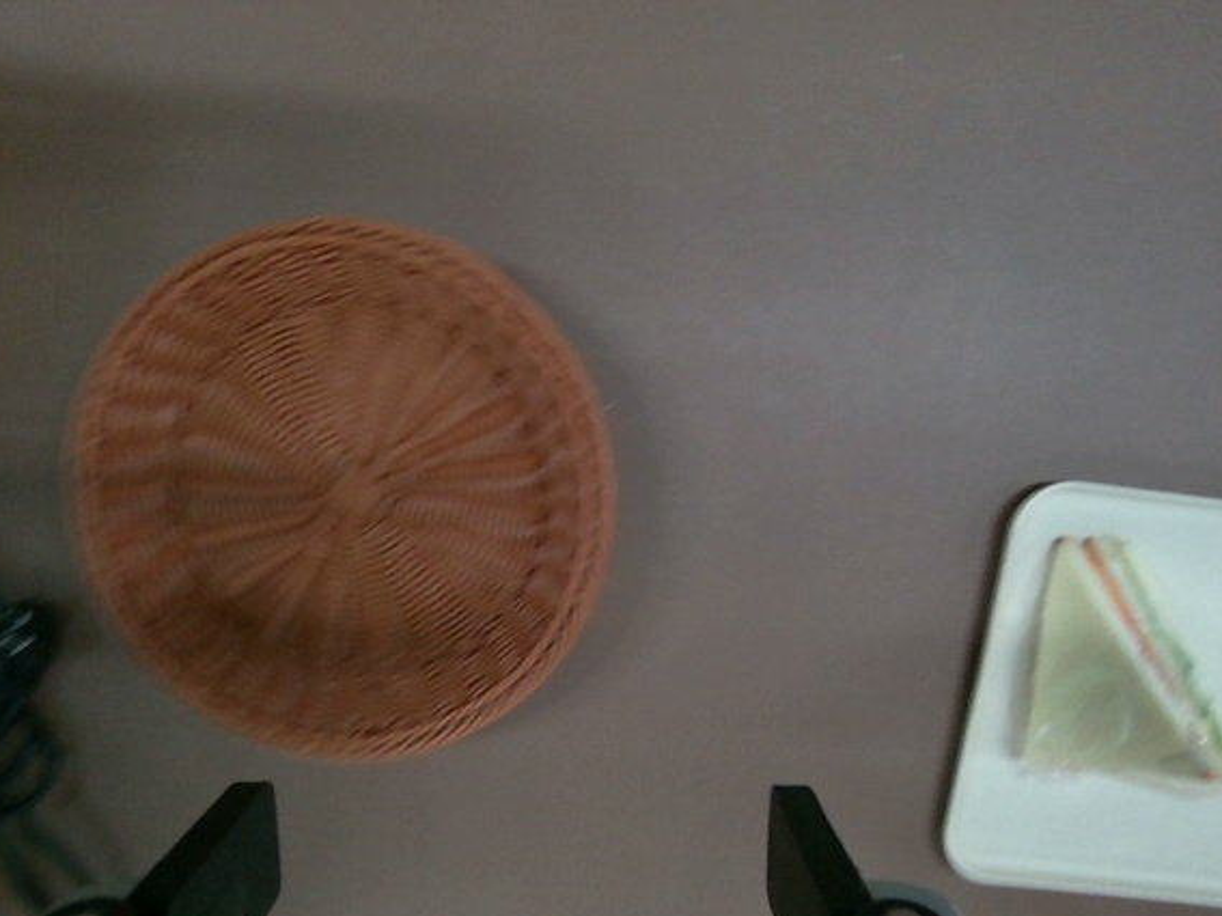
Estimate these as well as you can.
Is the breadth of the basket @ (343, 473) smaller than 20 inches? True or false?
true
